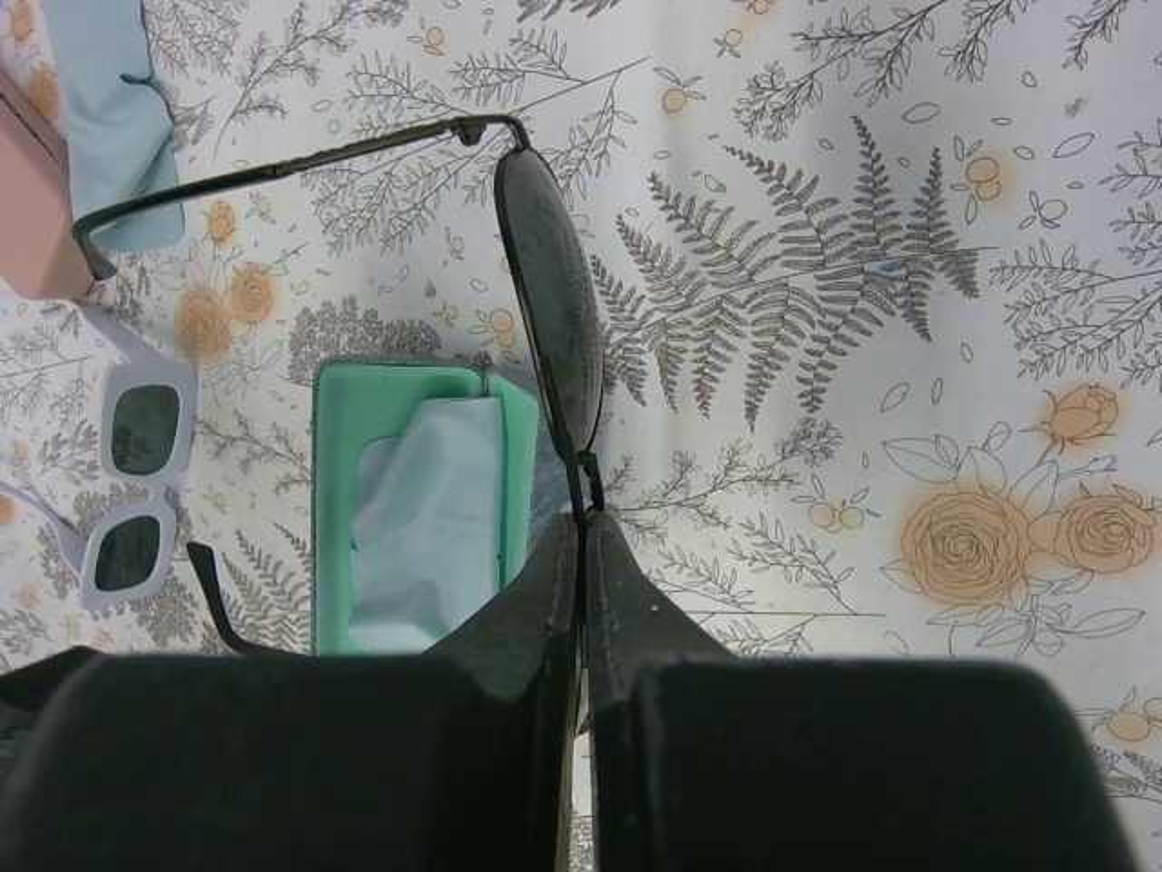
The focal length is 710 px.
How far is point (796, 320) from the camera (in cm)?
25.3
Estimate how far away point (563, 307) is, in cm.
13.3
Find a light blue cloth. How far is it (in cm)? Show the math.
Pixel: (425, 525)
Opposite edges: (352, 523), (499, 528)
Apparent size = √((499 − 352)² + (528 − 523)²) = 147 px
Real size ≈ 6.0 cm
Distance from the camera = focal length × real size / apparent size = 710 × 6.0 / 147 = 29.0 cm
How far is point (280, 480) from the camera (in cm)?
36.5
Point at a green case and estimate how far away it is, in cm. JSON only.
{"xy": [369, 400], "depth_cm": 28.6}
